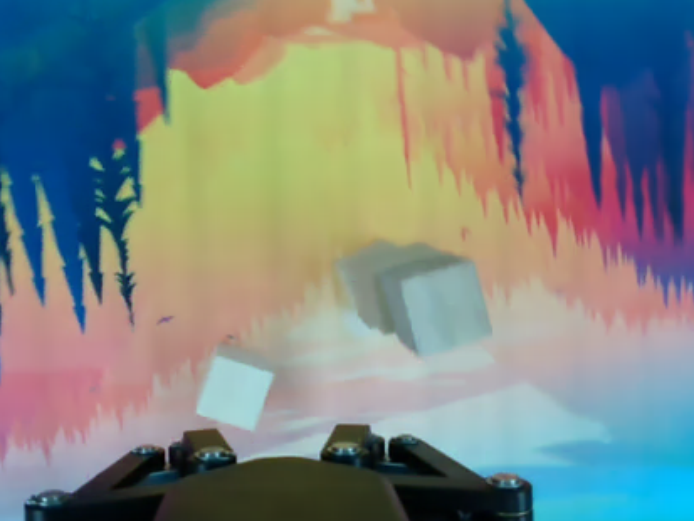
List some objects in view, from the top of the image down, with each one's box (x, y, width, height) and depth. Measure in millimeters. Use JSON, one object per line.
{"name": "white cube", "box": [378, 252, 114, 104], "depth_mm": 279}
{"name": "white cube", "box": [197, 345, 77, 85], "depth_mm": 365}

